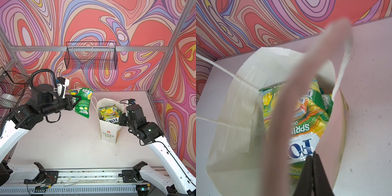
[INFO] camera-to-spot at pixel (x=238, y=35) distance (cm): 65
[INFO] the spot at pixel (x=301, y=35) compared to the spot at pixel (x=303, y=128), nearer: spot at pixel (x=303, y=128)
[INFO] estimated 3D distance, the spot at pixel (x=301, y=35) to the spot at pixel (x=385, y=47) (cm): 39
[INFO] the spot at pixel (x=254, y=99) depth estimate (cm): 25
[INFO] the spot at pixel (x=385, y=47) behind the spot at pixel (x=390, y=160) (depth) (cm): 10
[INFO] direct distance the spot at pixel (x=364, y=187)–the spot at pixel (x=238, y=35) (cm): 81
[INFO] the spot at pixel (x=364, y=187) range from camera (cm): 26
